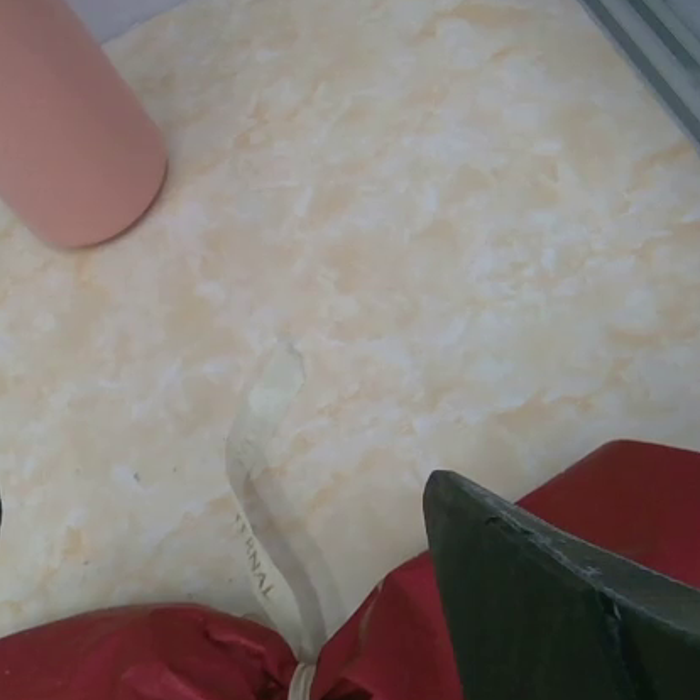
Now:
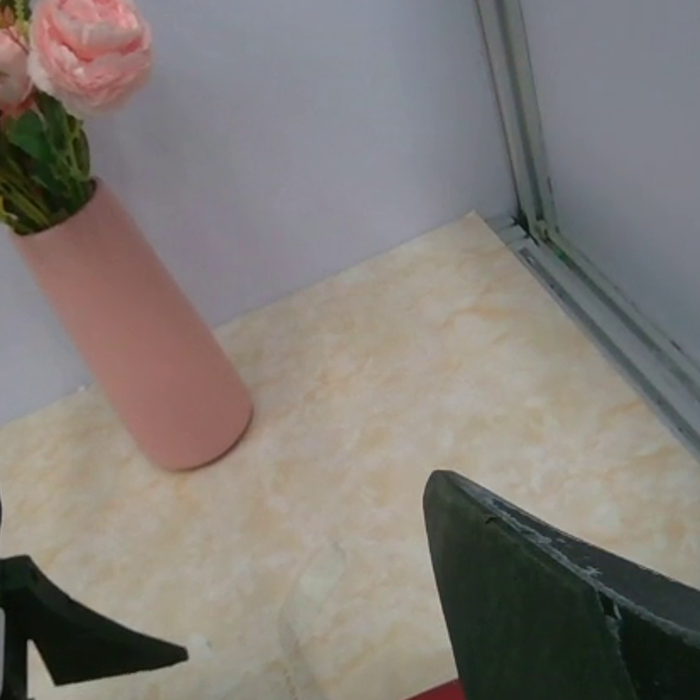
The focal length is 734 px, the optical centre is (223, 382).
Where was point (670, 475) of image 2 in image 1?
out of view
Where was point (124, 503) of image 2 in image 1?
[9, 293]
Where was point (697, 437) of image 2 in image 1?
out of view
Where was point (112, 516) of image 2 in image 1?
out of view
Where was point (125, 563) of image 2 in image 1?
[21, 375]
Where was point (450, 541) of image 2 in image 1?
on the gripper
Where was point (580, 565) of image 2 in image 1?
on the gripper
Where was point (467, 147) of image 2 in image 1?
out of view
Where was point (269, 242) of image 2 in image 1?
out of view
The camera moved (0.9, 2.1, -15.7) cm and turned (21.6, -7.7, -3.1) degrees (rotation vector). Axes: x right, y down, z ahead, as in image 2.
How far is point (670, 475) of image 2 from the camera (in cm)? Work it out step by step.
Same point in image 1: out of view, so can't triangulate
Depth by eye ≈ 50.3 cm
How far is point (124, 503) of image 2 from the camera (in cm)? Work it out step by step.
Same point in image 1: (9, 293)
Lens distortion: small
Without the rotation = (9, 293) rotated by (-21.6, 7.7, 3.1) degrees = (107, 564)
Parallax in y = 564 - 503 = 61 px
Pixels from centre = 564 - 382 = 182 px
Depth = (focal length · move down - pixels from centre · move ahead) / parallax = (734 · 2.1 - 182 · (-15.7)) / 61 = (1541.4 - (-2857.4)) / 61 = 4398.8 / 61 = 72.1 cm
